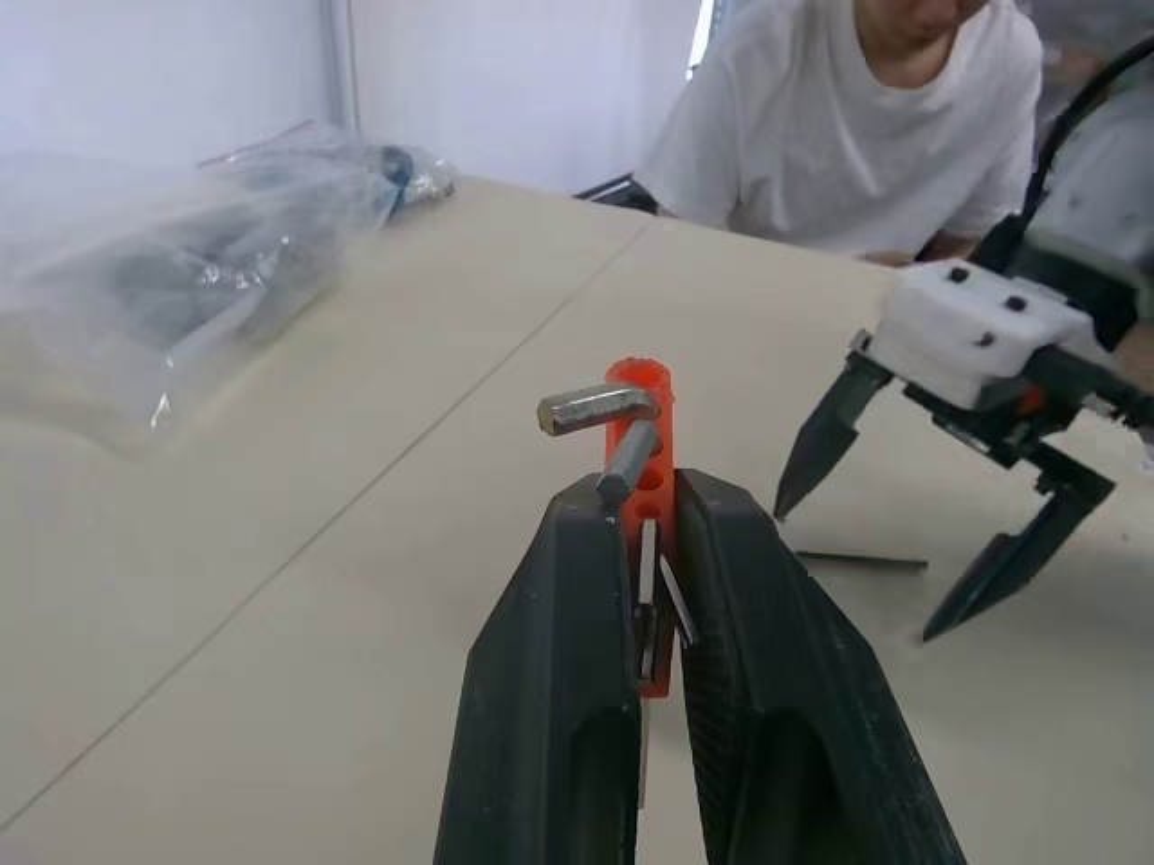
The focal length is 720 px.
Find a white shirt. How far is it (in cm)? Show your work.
Pixel: (787, 145)
Edge pixels: (666, 127), (1032, 127)
Apparent size = 1032 - 666 = 366 px
Real size ~ 46.3 cm
Distance from the camera = focal length * real size / apparent size = 720 * 46.3 / 366 = 91.1 cm
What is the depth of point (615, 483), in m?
0.082
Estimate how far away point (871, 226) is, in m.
0.945
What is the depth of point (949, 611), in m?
0.257
